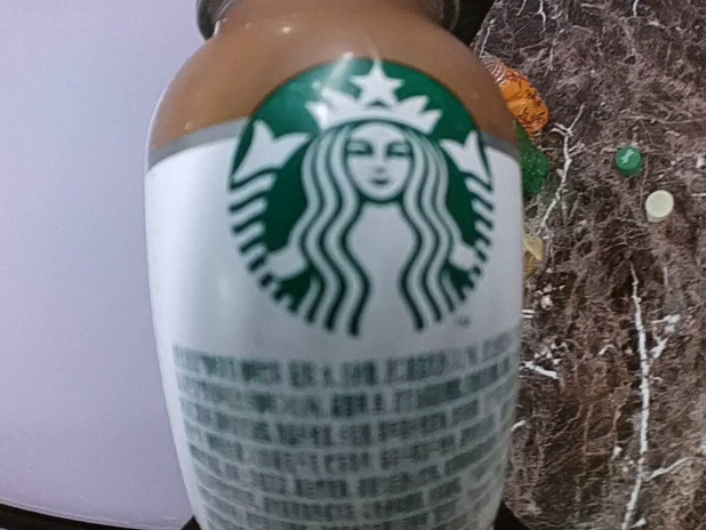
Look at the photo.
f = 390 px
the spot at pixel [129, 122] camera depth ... 48 cm
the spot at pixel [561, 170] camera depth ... 41 cm
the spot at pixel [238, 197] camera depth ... 5 cm
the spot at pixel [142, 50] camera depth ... 47 cm
